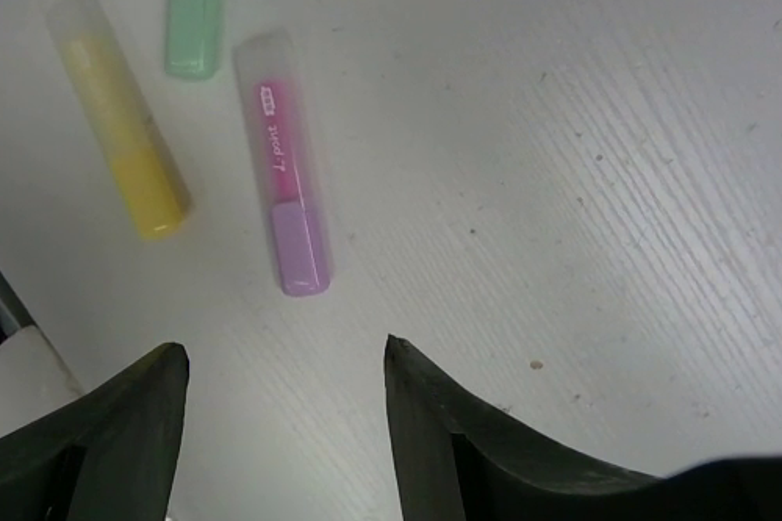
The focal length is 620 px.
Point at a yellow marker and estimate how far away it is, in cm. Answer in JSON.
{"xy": [93, 58], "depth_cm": 29.8}
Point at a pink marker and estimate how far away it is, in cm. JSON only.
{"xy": [269, 91], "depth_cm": 27.6}
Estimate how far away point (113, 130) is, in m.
0.298
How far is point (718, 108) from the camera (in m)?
0.259
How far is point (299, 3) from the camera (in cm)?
27.9
